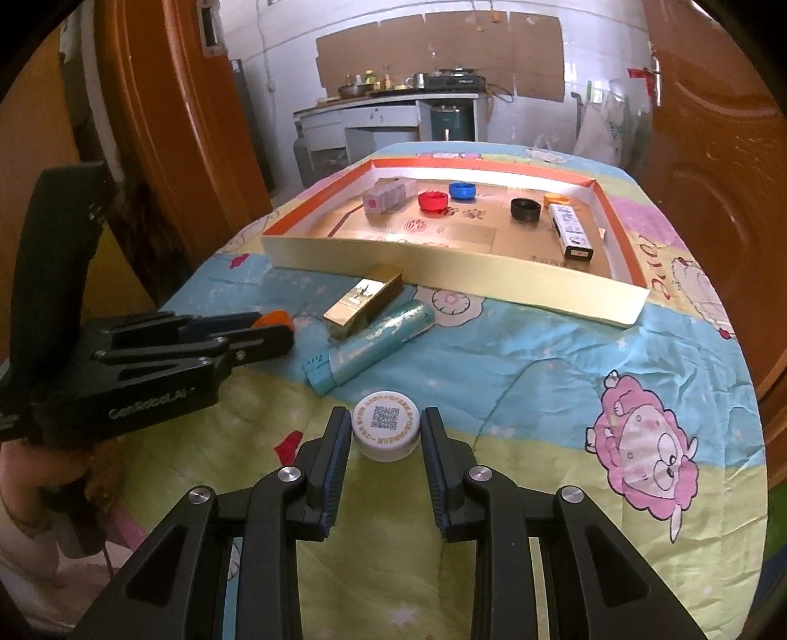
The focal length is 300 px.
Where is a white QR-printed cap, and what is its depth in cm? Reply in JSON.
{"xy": [386, 421], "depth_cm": 12.1}
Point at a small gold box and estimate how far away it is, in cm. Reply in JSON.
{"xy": [375, 292], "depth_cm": 18.6}
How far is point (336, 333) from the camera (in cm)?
18.2
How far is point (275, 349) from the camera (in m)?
0.160
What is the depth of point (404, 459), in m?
0.127
